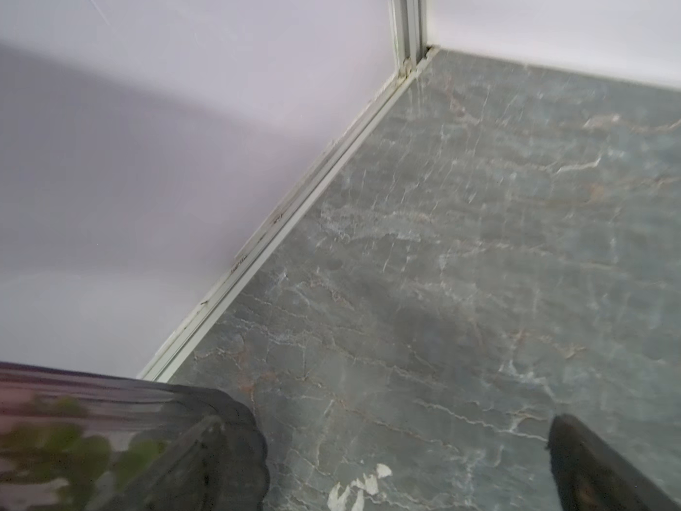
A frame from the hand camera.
camera-to-surface at (x=622, y=110) distance: 28.2 cm
the surface at (x=359, y=163) ↔ the surface at (x=446, y=315) distance: 17.2 cm
further back: the surface at (x=223, y=273) or the surface at (x=269, y=332): the surface at (x=223, y=273)
true distance the surface at (x=391, y=482) to the surface at (x=223, y=273): 20.0 cm
camera distance the surface at (x=446, y=315) minus the surface at (x=391, y=482): 4.1 cm
